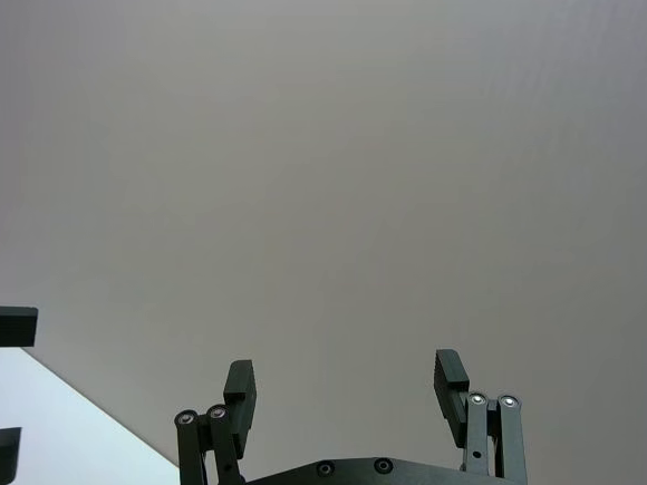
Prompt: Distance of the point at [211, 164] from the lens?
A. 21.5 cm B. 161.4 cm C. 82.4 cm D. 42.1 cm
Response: D.

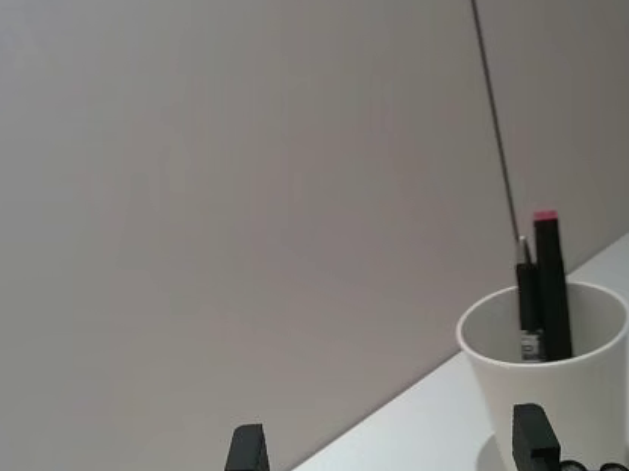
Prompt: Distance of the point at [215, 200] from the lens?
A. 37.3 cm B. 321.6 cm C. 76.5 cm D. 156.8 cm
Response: A.

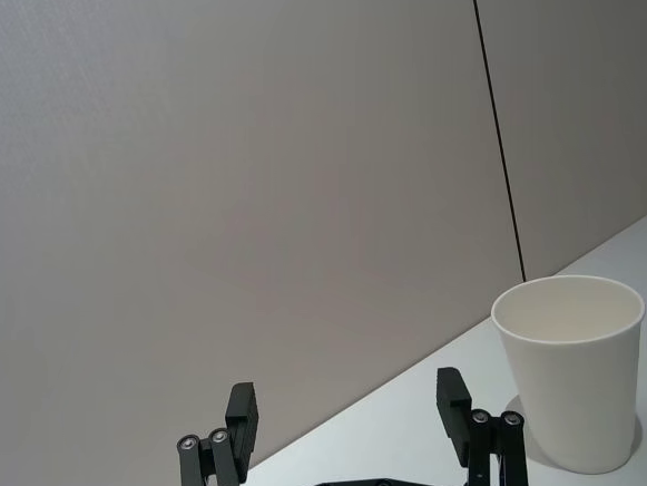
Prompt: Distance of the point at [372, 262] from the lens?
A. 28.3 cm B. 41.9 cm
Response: B.

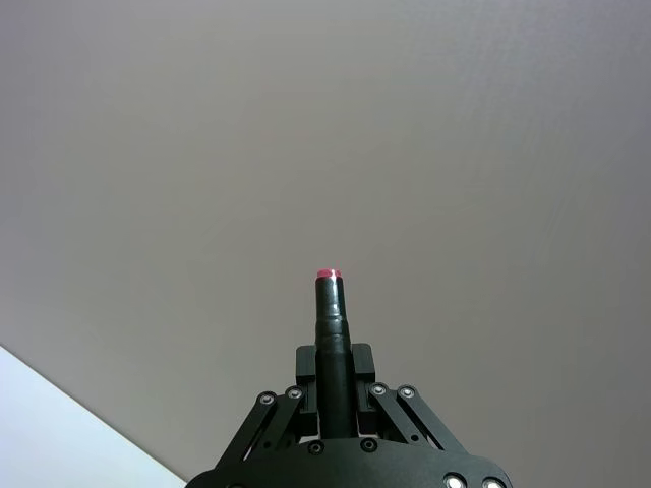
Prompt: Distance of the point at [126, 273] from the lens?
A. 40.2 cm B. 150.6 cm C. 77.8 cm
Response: A.

